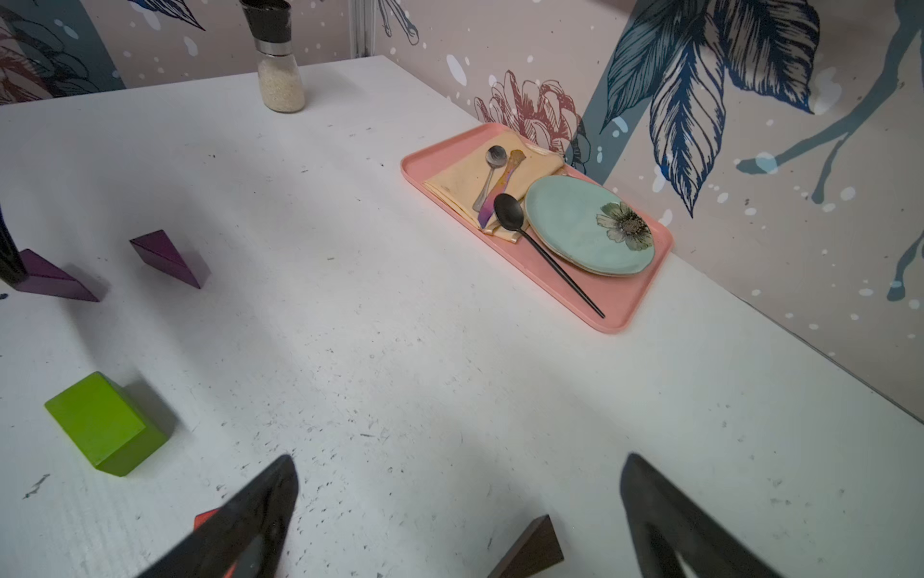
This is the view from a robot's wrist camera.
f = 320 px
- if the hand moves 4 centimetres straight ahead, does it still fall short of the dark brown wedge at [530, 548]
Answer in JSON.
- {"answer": true}
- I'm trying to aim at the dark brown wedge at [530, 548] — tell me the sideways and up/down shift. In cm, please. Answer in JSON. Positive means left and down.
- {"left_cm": -4.7, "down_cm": 16.1}
